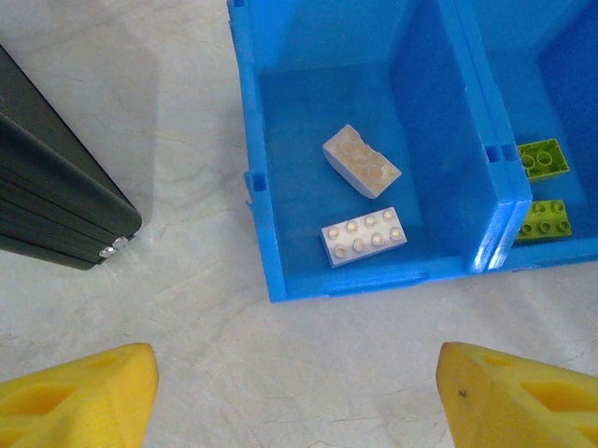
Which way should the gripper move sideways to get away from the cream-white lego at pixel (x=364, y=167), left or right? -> left
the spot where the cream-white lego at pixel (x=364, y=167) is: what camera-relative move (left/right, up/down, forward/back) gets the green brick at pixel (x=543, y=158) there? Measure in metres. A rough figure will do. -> left: 0.16, down: 0.01 and back: 0.01
